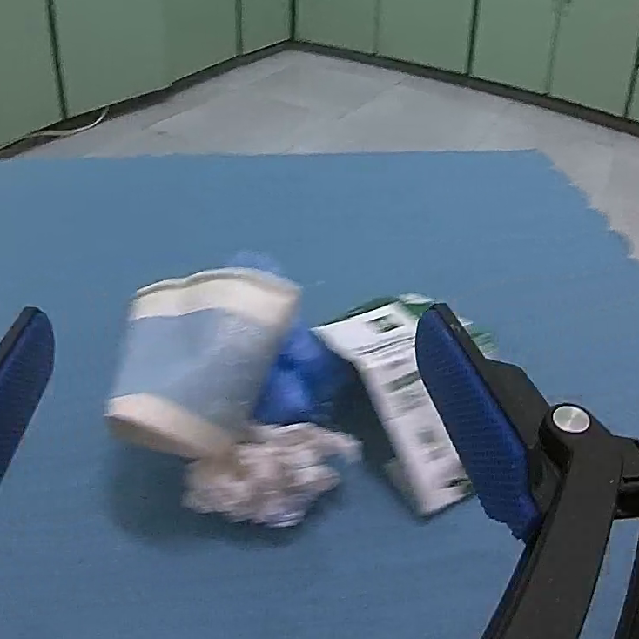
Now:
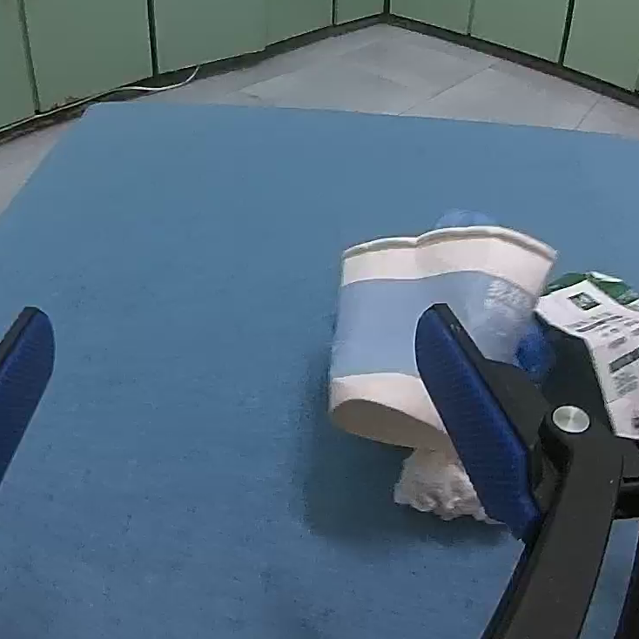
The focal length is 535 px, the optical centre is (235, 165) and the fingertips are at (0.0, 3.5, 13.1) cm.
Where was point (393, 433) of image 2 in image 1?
[160, 444]
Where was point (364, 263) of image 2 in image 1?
[143, 304]
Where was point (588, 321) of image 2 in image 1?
[375, 344]
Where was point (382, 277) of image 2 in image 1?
[154, 314]
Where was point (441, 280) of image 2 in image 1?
[194, 317]
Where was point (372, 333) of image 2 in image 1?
[138, 361]
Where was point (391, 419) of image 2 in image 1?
[146, 432]
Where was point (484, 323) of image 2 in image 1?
[219, 353]
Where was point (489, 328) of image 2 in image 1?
[226, 357]
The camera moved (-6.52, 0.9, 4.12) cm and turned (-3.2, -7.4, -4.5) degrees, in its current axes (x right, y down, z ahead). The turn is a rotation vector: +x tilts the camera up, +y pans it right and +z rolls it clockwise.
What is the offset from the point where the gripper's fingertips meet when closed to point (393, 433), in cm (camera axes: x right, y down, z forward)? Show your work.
Same point in image 1: (160, 444)
Lens distortion: too large to triangulate
Depth by eye ≈ 15.2 cm
Right of the camera ≈ 5.1 cm
Down from the camera ≈ 8.7 cm
Offset = (right, down, depth) − fingertips = (5.1, 8.7, 15.2) − (0.0, 3.5, 13.1) = (5.1, 5.2, 2.1) cm
Between the fingers? no
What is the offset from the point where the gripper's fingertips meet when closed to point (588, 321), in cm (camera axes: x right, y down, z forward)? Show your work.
Same point in image 1: (375, 344)
Lens distortion: too large to triangulate
Depth by eye ≈ 19.4 cm
Right of the camera ≈ 15.8 cm
Down from the camera ≈ 7.0 cm
Offset = (right, down, depth) − fingertips = (15.8, 7.0, 19.4) − (0.0, 3.5, 13.1) = (15.8, 3.5, 6.3) cm
Between the fingers? no
